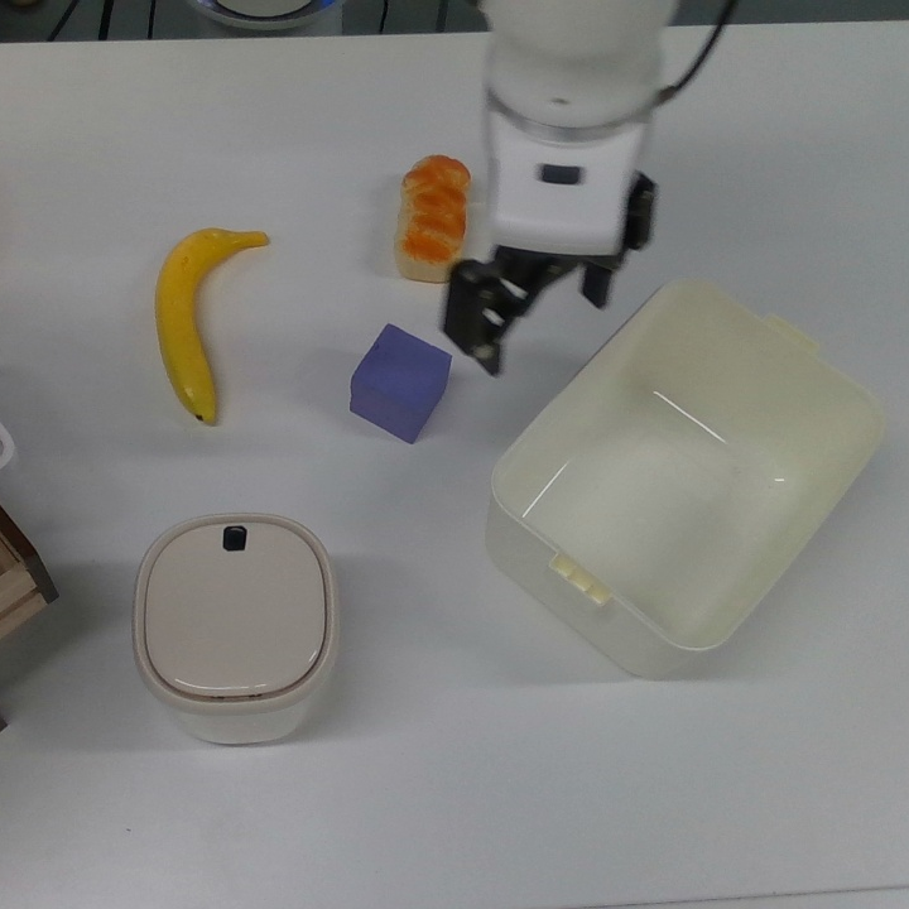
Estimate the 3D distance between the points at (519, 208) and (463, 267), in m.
0.106
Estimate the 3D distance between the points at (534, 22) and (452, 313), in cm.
21.4
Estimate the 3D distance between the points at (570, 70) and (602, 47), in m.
0.020
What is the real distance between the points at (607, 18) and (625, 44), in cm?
2.0
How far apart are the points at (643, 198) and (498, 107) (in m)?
0.158
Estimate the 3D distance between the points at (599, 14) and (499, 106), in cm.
8.1
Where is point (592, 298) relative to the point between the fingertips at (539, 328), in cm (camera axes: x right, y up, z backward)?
3.7, 2.1, -0.7
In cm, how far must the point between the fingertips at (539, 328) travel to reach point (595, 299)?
4.4
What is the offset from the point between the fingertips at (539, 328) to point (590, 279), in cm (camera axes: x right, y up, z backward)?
3.3, 3.2, 0.4
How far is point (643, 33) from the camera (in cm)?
50.8
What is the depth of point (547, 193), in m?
0.550
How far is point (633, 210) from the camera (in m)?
0.687
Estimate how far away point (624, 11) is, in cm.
49.3
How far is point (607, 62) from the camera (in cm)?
51.9
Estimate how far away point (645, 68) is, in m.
0.537
